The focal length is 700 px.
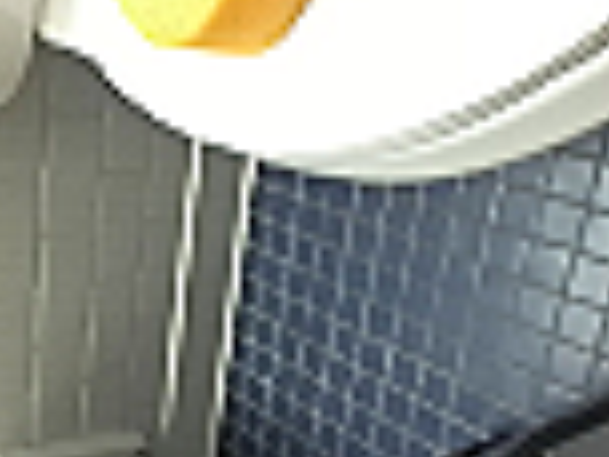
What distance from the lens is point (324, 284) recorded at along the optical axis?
1.017 meters

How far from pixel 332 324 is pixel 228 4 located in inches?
27.64

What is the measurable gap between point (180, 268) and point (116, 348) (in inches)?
5.96

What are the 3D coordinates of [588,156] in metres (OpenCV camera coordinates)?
(0.306, -0.077, 0.743)

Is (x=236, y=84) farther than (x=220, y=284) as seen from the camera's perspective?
No

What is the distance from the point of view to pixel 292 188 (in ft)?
3.423

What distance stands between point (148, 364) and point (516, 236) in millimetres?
603

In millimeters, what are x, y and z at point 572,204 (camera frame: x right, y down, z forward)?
(296, -26, 761)

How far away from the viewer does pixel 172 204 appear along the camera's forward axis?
103.7 centimetres

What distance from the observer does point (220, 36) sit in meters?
0.383

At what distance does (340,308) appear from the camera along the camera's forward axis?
39.30 inches

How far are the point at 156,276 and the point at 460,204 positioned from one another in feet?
1.541

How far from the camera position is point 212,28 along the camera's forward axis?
1.229 ft

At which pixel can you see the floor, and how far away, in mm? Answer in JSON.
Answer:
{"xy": [572, 268], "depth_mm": 768}

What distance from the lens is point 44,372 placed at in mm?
973

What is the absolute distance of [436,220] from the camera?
2.885 ft

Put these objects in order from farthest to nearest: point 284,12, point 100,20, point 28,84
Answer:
point 28,84 → point 100,20 → point 284,12

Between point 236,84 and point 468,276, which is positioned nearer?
point 236,84
